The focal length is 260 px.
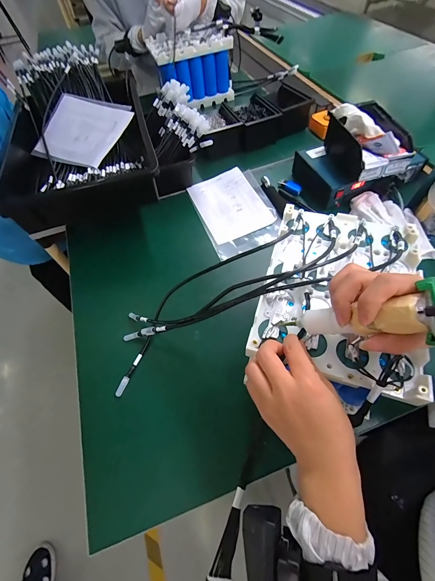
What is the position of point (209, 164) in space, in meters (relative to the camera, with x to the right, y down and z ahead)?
(-0.022, -0.337, 0.706)

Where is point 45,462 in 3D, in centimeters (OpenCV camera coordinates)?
(-95.8, 95.5, 146.2)

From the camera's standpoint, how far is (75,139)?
1.918 feet

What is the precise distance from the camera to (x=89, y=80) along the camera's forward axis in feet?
2.099

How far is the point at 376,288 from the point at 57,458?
6.327ft

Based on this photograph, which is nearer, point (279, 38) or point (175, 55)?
point (175, 55)

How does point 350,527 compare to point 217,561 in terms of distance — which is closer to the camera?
point 350,527

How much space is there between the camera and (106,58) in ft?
3.372

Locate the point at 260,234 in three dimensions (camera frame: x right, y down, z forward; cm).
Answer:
(9.3, -12.3, 57.2)

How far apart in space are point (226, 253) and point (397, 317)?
0.389 metres

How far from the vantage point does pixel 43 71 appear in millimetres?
651

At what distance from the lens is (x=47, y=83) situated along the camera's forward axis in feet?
2.101

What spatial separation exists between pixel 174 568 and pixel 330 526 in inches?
49.36

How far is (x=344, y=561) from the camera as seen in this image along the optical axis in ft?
0.632

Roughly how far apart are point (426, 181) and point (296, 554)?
2.056 feet

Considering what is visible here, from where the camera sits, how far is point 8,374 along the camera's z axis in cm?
170.1

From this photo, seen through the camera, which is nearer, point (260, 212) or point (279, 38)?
point (260, 212)

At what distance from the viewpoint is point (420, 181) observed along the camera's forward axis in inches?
23.42

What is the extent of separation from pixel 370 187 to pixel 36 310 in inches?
82.28

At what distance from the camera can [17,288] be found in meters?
1.786

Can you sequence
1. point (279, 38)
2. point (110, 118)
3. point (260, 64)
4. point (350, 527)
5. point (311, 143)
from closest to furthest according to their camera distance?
point (350, 527) < point (110, 118) < point (311, 143) < point (279, 38) < point (260, 64)

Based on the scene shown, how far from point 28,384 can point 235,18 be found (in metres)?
2.203

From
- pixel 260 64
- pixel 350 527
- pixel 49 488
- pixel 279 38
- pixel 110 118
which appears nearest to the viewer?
pixel 350 527
